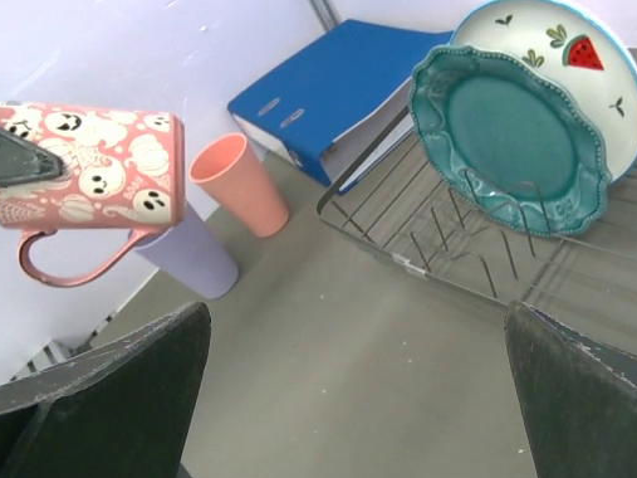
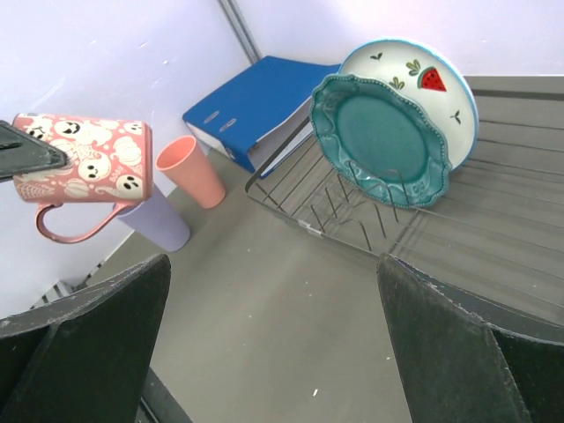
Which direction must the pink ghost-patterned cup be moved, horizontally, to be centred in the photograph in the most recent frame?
right
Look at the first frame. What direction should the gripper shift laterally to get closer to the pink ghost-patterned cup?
left
